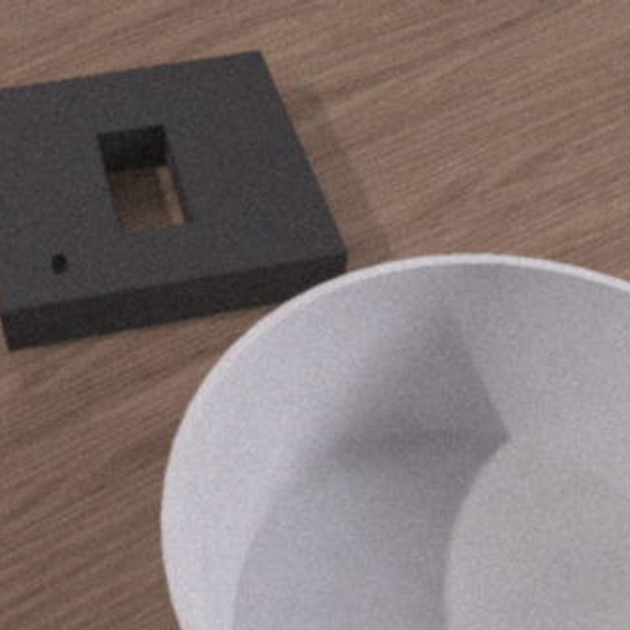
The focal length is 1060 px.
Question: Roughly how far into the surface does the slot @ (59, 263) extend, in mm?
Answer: 3

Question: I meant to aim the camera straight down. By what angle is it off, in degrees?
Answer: 42

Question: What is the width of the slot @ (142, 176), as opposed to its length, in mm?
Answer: 24

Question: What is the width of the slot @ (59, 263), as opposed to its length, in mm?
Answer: 5

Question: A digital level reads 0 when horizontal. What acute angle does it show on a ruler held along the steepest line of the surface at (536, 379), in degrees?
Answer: 76

